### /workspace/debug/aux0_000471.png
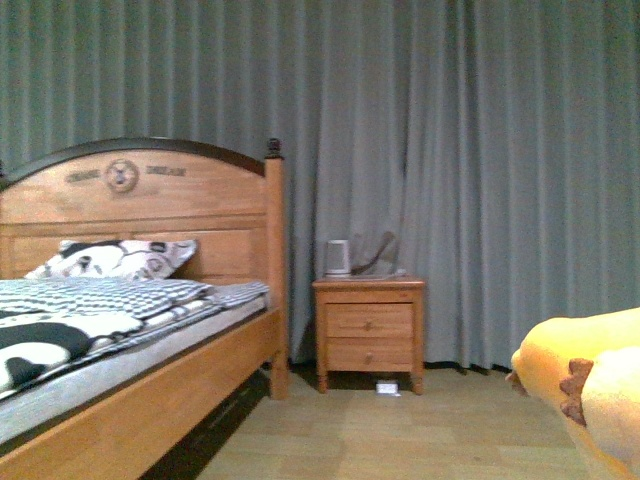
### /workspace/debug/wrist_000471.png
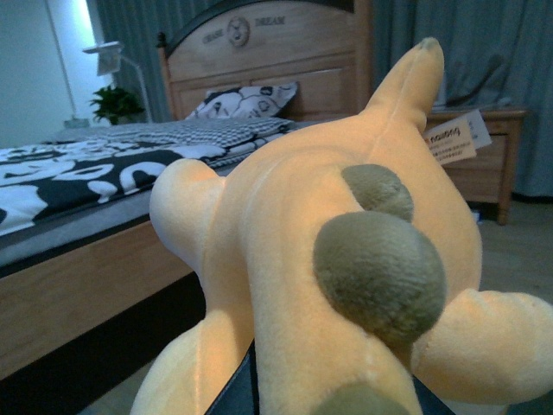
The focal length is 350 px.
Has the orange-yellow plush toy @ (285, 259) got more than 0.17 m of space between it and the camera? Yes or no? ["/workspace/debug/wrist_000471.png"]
No

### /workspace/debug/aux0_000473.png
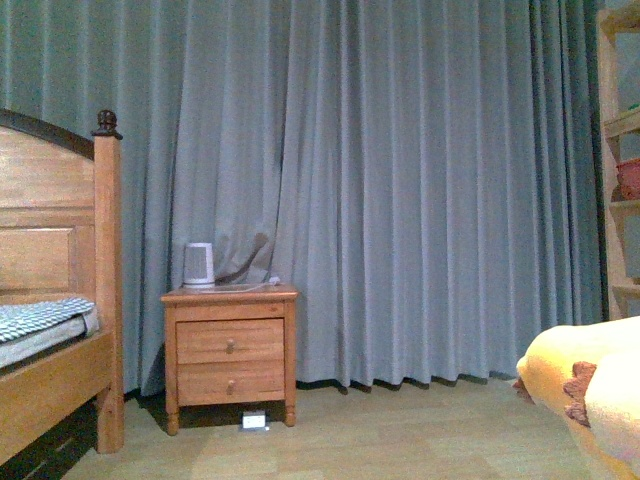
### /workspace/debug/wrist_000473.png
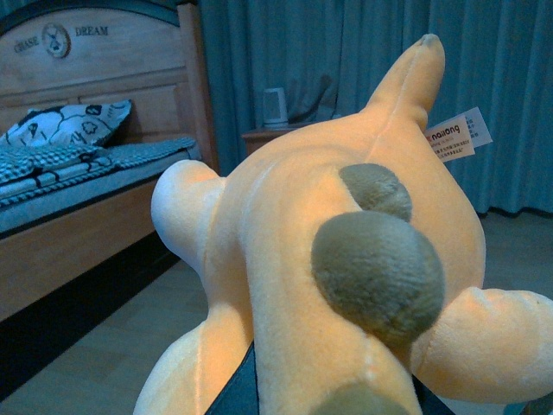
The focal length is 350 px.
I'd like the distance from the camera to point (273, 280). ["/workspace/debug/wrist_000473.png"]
I'd say 0.069 m.

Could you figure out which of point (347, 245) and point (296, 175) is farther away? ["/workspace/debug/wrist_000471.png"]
Point (296, 175) is deeper.

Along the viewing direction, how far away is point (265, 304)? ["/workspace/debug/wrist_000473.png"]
About 0.068 m.

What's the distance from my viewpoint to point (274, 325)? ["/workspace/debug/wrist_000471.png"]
About 0.065 m from the camera.

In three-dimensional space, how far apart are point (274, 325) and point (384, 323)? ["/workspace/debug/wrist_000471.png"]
Just about 0.020 m.

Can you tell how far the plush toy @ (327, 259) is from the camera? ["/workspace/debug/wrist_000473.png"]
I'd say 0.062 m.

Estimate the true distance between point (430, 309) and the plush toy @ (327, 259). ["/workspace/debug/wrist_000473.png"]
Just about 0.019 m.

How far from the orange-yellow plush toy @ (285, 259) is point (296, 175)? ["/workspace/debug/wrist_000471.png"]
About 0.026 m.

